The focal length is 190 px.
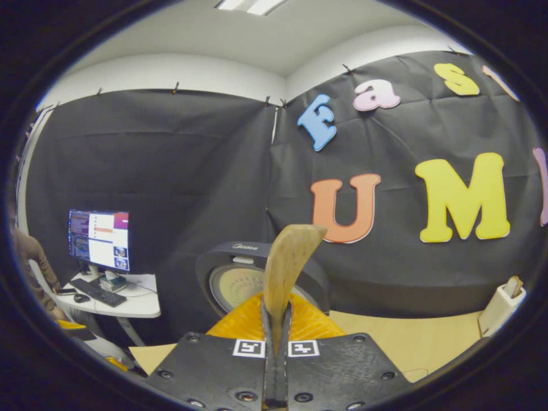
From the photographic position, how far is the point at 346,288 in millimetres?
687

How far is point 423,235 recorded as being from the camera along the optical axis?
47.8 centimetres

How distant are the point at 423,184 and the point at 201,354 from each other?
73.2 centimetres

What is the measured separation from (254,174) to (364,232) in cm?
78.2

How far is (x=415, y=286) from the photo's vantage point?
1.471 ft

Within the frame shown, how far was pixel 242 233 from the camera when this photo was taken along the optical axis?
108.2 cm

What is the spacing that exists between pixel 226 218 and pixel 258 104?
3.575 ft

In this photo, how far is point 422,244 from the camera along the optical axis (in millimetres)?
473

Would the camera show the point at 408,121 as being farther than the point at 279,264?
Yes

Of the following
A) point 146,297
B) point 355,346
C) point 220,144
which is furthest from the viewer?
point 220,144

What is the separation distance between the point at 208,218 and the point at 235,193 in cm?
23.3

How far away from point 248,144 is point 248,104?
0.44 metres

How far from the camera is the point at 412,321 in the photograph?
415mm

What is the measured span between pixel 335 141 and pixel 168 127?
3.392ft

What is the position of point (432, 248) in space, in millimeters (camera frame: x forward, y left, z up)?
(436, -527, -143)

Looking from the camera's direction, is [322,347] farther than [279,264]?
No

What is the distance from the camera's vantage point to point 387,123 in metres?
0.63

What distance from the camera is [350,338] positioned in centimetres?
6.1

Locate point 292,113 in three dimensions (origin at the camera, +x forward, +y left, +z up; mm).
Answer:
(1197, -131, 749)

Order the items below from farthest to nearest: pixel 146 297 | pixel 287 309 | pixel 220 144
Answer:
pixel 220 144 > pixel 146 297 > pixel 287 309

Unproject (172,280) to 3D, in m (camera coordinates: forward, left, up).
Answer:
(0.924, 0.616, -0.496)

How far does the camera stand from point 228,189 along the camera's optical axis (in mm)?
1104

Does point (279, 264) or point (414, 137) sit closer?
point (279, 264)
